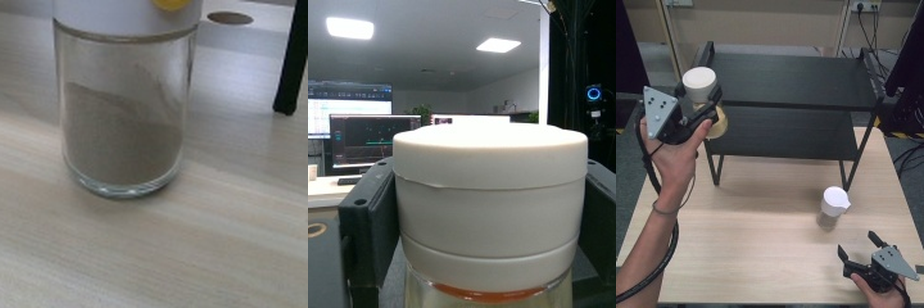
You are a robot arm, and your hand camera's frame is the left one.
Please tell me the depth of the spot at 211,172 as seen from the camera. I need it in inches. About 9.2 inches
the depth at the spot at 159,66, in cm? About 17.4 centimeters
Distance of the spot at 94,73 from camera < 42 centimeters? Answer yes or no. Yes
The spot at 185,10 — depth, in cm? About 16.5 centimeters
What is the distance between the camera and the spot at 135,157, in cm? About 19.6 centimeters
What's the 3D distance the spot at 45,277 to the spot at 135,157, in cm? About 6.8 centimeters
